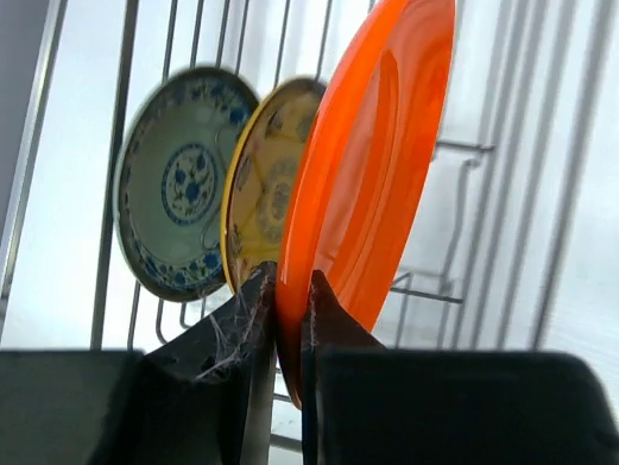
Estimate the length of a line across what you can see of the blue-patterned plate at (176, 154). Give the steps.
Physical size ≈ 14.0 cm
Edge pixels: (157, 295), (199, 68)
Apparent size = √((199 − 157)² + (295 − 68)²) = 231 px
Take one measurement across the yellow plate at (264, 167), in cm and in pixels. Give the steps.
Physical size ≈ 12.1 cm
Edge pixels: (232, 289), (290, 79)
Apparent size = √((290 − 232)² + (289 − 79)²) = 218 px
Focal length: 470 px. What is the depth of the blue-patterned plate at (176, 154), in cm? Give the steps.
Distance = focal length × physical size ÷ apparent size = 470 × 14.0 ÷ 231 = 28.5 cm
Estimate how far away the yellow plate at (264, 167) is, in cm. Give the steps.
Distance = focal length × physical size ÷ apparent size = 470 × 12.1 ÷ 218 = 26.1 cm
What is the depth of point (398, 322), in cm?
36.4
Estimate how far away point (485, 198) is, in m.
0.347
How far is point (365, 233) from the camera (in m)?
0.201
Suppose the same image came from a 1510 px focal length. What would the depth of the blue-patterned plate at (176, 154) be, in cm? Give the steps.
Distance = focal length × physical size ÷ apparent size = 1510 × 14.0 ÷ 231 = 91.5 cm
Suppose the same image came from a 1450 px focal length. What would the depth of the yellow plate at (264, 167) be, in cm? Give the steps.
Distance = focal length × physical size ÷ apparent size = 1450 × 12.1 ÷ 218 = 80.5 cm
